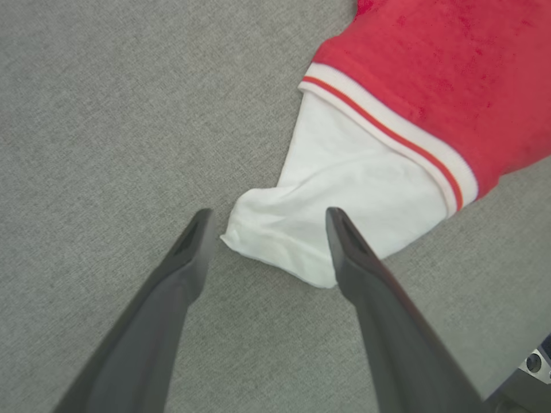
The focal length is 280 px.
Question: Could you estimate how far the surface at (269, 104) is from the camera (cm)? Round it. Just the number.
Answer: 16

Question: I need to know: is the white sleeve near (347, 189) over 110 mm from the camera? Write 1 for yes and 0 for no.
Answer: 1

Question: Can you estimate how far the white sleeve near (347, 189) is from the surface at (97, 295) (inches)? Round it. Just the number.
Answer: 6

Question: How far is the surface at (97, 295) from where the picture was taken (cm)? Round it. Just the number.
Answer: 15

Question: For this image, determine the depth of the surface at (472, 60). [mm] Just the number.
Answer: 150

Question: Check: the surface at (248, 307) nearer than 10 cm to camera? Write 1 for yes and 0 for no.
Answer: 0

